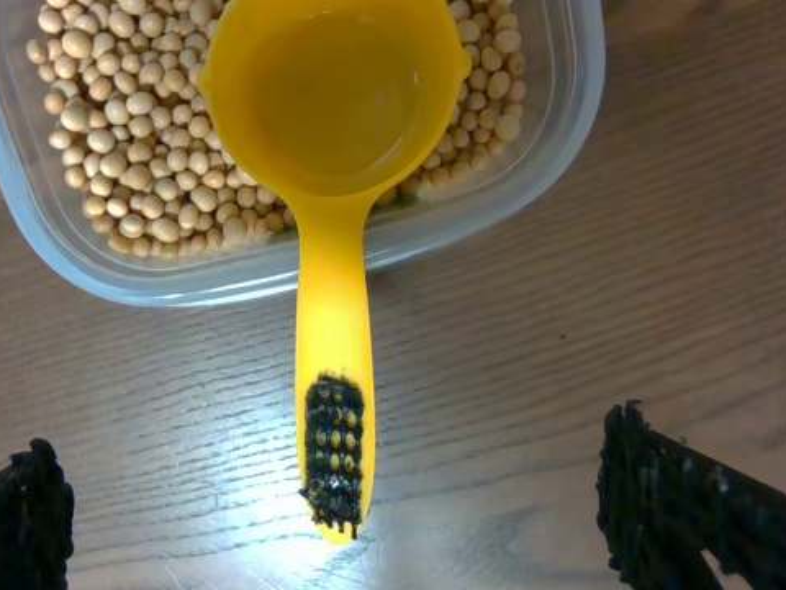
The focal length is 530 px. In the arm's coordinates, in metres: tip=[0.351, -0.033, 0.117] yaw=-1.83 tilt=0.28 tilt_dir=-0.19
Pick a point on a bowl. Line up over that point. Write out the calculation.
Bowl: pixel (241, 276)
Spot straight below the gripper: (321, 396)
Error right in the picture ≈ -0.023 m
Error up in the picture ≈ 0.031 m
Picture right, in the arm's axes = (cos(yaw), sin(yaw)) = (cos(-1.83), sin(-1.83)) = (-0.256, -0.967)
Picture up, in the arm's axes = (-sin(yaw), cos(yaw)) = (0.967, -0.256)
Move = error right × picture right + error up × picture up = -0.023 × (-0.256, -0.967) + 0.031 × (0.967, -0.256) = (0.036, 0.014) m
New position = tip + move = (0.351, -0.033) + (0.036, 0.014) = (0.387, -0.019) m
Distance to move = √(0.036² + 0.014²) = 0.039 m
Lined up to begin with (within 0.02 m)? 0.039 ≥ 0.02, so no
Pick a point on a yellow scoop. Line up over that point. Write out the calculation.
Yellow scoop: pixel (334, 74)
Spot straight below the gripper: (321, 396)
Error right in the picture ≈ 0.003 m
Error up in the picture ≈ 0.087 m
Picture right, in the arm's axes = (cos(yaw), sin(yaw)) = (cos(-1.83), sin(-1.83)) = (-0.256, -0.967)
Picture up, in the arm's axes = (-sin(yaw), cos(yaw)) = (0.967, -0.256)
Move = error right × picture right + error up × picture up = 0.003 × (-0.256, -0.967) + 0.087 × (0.967, -0.256) = (0.083, -0.025) m
New position = tip + move = (0.351, -0.033) + (0.083, -0.025) = (0.434, -0.058) m
Distance to move = √(0.083² + (-0.025)²) = 0.087 m
Lined up to begin with (within 0.02 m)? 0.087 ≥ 0.02, so no
